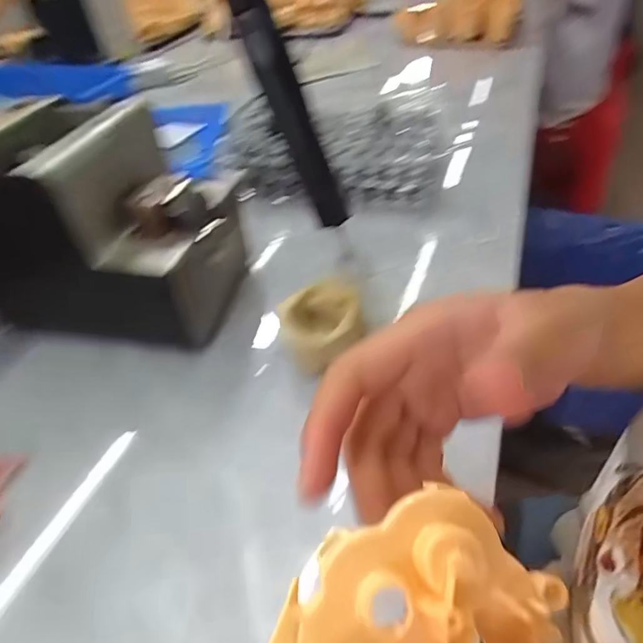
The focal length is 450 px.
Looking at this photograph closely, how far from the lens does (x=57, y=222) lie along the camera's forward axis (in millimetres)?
274

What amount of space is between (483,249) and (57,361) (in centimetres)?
36.0

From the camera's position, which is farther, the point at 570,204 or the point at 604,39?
the point at 570,204

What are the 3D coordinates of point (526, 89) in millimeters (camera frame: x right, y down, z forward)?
(333, -377, 733)

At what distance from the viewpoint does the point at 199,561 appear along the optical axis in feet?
0.779

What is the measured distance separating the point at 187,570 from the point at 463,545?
0.587 ft

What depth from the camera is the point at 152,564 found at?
23.6 centimetres

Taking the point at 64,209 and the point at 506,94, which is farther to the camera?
the point at 506,94

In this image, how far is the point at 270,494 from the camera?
263mm

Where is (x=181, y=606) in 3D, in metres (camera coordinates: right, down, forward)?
(-0.070, 0.142, 0.226)

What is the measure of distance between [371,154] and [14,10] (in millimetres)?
1002

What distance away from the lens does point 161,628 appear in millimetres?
221

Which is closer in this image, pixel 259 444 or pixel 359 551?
pixel 359 551

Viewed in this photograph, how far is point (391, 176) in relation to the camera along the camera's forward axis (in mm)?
470

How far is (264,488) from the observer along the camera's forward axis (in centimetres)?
26.5

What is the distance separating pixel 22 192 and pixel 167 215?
83 millimetres

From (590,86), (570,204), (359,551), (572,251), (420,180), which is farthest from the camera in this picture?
(570,204)

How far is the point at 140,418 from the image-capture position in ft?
0.952

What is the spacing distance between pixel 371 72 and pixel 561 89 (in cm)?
65.5

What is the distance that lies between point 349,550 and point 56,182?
259 millimetres

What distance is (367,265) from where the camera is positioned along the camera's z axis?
1.328 feet

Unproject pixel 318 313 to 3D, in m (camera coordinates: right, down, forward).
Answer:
(-0.002, -0.006, 0.334)

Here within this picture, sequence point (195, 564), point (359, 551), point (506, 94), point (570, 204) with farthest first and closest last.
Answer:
1. point (570, 204)
2. point (506, 94)
3. point (195, 564)
4. point (359, 551)
